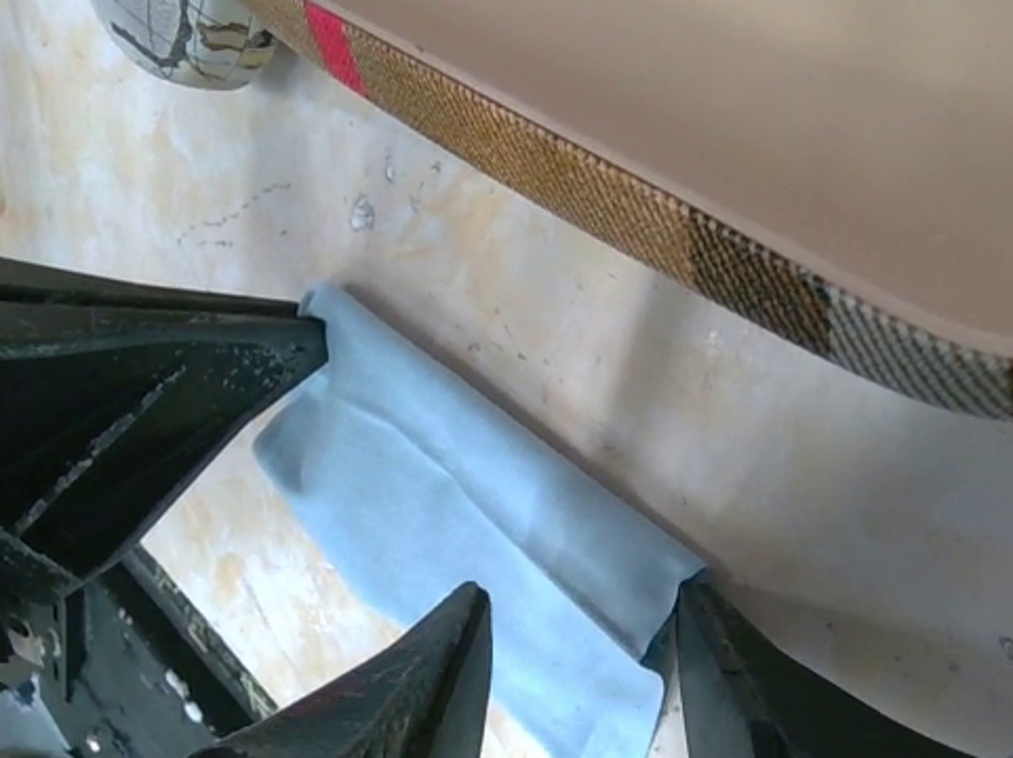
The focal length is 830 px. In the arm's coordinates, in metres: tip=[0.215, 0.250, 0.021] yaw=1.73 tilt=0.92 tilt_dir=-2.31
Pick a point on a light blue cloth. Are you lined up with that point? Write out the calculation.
Light blue cloth: pixel (422, 489)
Going straight down, the gripper lands at: (627, 584)
Error right in the picture ≈ -0.063 m
Error up in the picture ≈ 0.009 m
Picture right, in the arm's axes = (cos(yaw), sin(yaw)) = (cos(1.73), sin(1.73)) = (-0.159, 0.987)
Picture up, in the arm's axes = (-sin(yaw), cos(yaw)) = (-0.987, -0.159)
Move = error right * picture right + error up * picture up = -0.063 * (-0.159, 0.987) + 0.009 * (-0.987, -0.159) = (0.001, -0.064) m
Target = tip + move = (0.215, 0.250) + (0.001, -0.064) = (0.216, 0.186) m
Distance to move = sqrt(0.001^2 + (-0.064)^2) = 0.064 m
Lined up (within 0.02 m)? 0.064 >= 0.02, so no
